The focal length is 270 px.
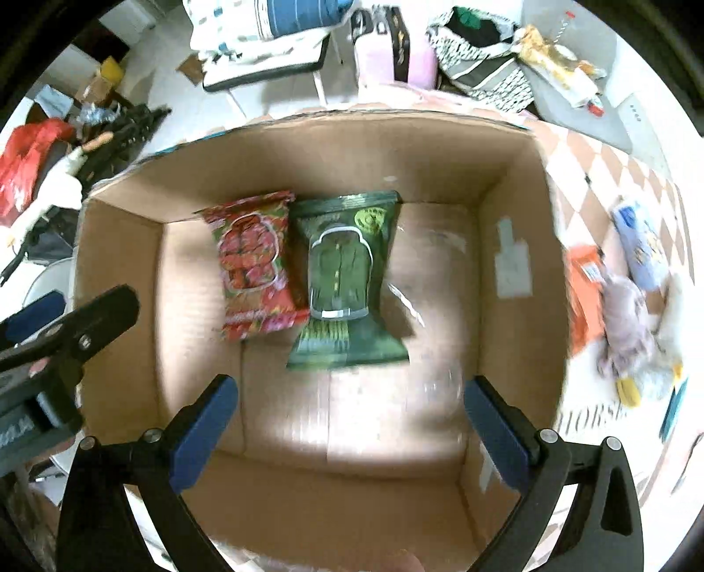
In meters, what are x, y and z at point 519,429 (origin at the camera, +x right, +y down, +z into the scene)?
(0.052, 0.041, 0.064)

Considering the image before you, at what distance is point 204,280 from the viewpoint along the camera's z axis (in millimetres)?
238

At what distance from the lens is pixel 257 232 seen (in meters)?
0.202

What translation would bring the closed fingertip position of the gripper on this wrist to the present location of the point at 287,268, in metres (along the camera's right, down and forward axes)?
(-0.048, -0.057, 0.073)

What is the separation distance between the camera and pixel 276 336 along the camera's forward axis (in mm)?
226

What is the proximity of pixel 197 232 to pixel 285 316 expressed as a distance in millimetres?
139

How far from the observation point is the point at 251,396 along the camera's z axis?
229 mm

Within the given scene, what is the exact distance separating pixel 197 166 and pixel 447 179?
0.601 feet

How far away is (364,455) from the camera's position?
212mm

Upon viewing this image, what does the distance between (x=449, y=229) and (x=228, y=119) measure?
1389 mm

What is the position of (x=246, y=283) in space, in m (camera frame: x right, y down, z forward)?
(-0.081, -0.010, 0.204)

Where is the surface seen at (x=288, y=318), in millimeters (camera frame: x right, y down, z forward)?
(-45, 17, 200)

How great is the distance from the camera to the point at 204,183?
0.183 meters

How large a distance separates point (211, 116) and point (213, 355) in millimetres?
1461

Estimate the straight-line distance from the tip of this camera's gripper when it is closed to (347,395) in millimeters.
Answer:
97

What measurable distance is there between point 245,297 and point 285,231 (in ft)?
0.200

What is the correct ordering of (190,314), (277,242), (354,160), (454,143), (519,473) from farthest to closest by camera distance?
(190,314)
(277,242)
(354,160)
(454,143)
(519,473)

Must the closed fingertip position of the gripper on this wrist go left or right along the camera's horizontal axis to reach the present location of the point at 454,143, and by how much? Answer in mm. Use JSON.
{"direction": "right", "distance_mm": 62}

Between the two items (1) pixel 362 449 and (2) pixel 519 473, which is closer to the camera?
(2) pixel 519 473

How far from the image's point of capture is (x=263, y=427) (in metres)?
0.226

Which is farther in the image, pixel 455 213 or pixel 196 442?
pixel 455 213

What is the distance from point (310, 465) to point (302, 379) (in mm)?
88

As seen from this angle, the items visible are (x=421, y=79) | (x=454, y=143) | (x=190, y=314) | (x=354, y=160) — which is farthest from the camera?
(x=421, y=79)

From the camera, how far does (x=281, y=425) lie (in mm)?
224

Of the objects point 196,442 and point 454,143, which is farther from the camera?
point 454,143

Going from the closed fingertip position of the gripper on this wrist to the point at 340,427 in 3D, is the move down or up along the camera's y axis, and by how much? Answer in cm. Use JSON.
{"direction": "down", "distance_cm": 7.7}

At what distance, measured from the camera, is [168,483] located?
4.2cm
